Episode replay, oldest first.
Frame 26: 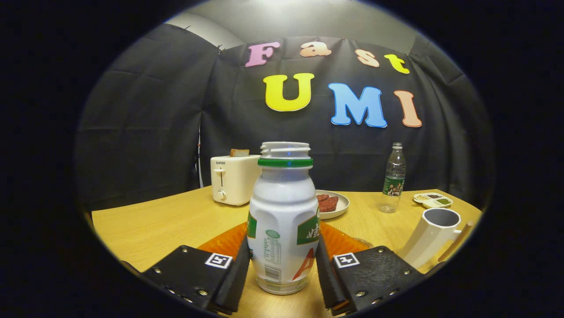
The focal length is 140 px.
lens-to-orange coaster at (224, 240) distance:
4 inches.
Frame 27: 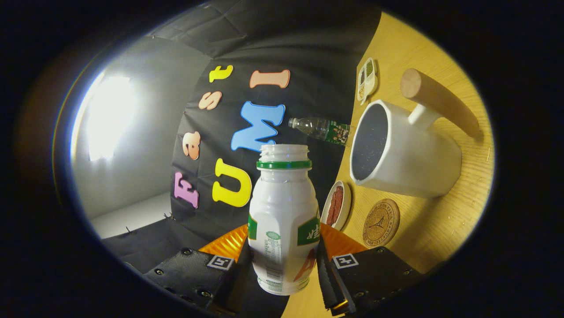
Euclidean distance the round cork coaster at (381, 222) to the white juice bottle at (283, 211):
7 inches.
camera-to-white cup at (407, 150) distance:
3 inches.
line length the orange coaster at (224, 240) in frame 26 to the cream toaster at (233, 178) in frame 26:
12 inches.
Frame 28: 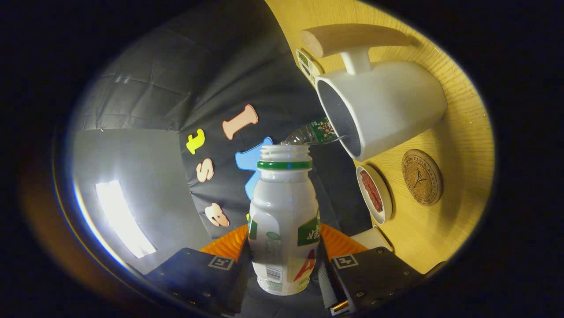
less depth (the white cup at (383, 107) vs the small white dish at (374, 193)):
The white cup.
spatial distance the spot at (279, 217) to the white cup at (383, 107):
4 inches.
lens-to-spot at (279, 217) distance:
3 inches.
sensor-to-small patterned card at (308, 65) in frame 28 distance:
13 inches.
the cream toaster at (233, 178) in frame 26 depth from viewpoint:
15 inches.
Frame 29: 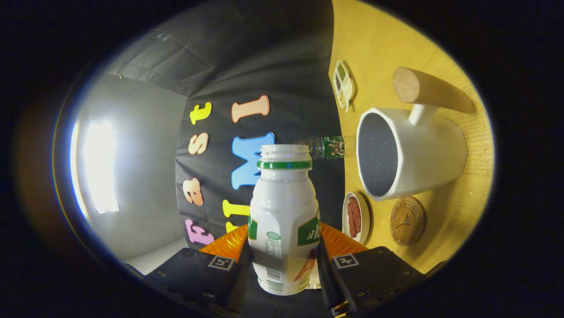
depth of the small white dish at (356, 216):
13 inches.
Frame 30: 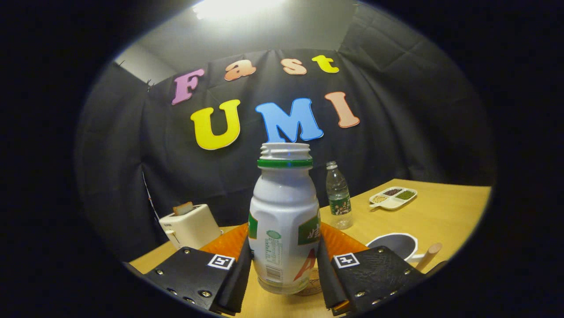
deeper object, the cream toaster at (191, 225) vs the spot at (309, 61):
The spot at (309, 61).
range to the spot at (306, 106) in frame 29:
32 inches.
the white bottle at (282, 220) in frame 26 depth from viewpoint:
3 inches.
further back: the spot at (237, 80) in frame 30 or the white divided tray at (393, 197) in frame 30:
The spot at (237, 80) in frame 30.
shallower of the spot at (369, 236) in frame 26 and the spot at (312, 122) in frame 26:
The spot at (369, 236) in frame 26.
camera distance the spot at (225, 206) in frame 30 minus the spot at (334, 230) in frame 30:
24 inches.
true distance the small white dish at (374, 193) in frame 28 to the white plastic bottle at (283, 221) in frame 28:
13 inches.
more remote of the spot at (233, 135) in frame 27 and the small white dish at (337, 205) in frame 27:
The spot at (233, 135) in frame 27.
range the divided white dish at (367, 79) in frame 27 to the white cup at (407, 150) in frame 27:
16 inches.
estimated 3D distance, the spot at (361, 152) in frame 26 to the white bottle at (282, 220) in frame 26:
30 inches.
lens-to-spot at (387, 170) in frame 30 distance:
32 inches.
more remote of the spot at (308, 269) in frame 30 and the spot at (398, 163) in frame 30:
The spot at (398, 163) in frame 30.
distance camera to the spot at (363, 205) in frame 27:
10 inches.
